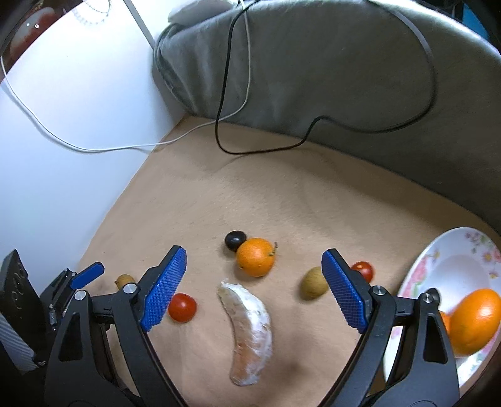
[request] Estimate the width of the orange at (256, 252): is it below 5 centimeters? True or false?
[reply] True
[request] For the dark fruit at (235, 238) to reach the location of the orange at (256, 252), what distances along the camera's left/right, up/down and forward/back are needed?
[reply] Right: 2.0 centimeters, down: 0.7 centimeters, back: 2.6 centimeters
